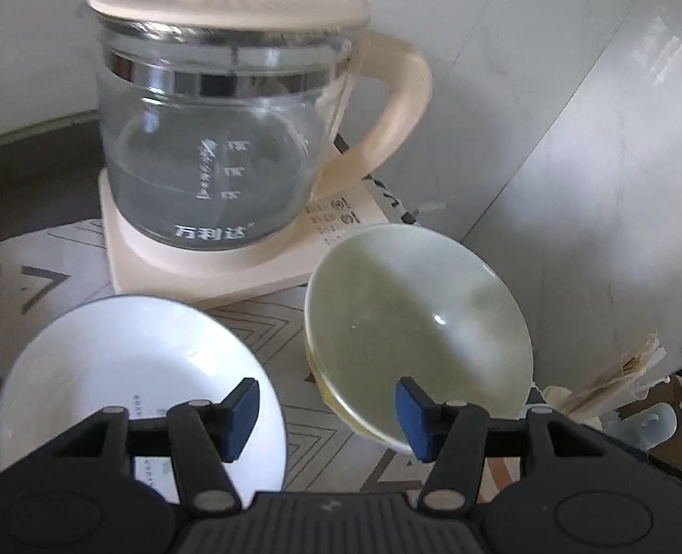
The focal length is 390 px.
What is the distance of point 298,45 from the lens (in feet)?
0.510

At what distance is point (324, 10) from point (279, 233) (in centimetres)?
15.2

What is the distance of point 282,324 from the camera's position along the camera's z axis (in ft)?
0.943

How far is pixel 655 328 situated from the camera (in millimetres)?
632

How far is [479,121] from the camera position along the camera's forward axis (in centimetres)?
62.8

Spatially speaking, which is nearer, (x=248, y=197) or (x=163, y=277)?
(x=248, y=197)

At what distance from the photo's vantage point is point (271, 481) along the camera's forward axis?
0.646 ft

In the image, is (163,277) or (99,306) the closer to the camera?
(99,306)

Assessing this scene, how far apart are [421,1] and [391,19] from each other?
4.6 centimetres

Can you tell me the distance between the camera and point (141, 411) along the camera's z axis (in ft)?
0.709

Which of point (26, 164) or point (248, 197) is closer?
point (248, 197)

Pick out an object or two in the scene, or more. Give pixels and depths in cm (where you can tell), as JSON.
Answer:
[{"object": "pale green-white bowl", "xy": [413, 326], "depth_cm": 30.1}, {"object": "glass kettle", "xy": [229, 151]}, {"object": "white plate", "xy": [123, 378], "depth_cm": 22.2}]

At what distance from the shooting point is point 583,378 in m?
0.815

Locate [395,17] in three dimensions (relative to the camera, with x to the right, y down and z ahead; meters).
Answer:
(0.064, -0.299, 0.377)

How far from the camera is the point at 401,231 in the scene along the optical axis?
274mm

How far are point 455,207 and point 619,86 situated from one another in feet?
1.591

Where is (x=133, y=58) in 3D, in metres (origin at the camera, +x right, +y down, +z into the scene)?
(-0.096, -0.104, 0.144)

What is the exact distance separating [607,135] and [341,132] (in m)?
0.580
